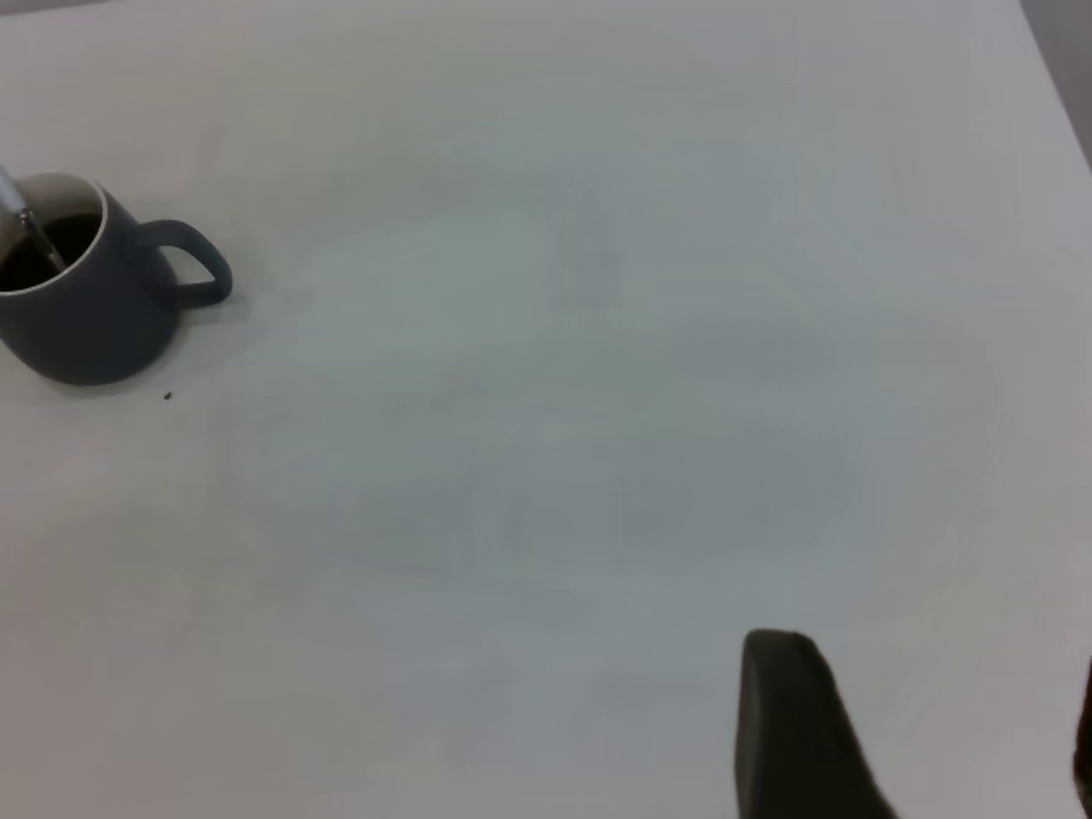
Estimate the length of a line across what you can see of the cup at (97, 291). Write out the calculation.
True size ≈ 9.6 cm
Edges: (58, 380), (131, 216)
Size in pixels = √((131 - 58)² + (380 - 216)²) = 180 px
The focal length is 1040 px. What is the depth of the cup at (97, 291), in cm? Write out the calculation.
Depth = focal length · true size / size in pixels = 1040 · 9.6 / 180 = 55.5 cm
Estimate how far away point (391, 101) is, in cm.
64.9
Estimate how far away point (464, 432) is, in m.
0.534
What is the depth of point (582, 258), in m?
0.582
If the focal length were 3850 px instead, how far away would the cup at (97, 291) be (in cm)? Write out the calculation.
Depth = focal length · true size / size in pixels = 3850 · 9.6 / 180 = 205.3 cm
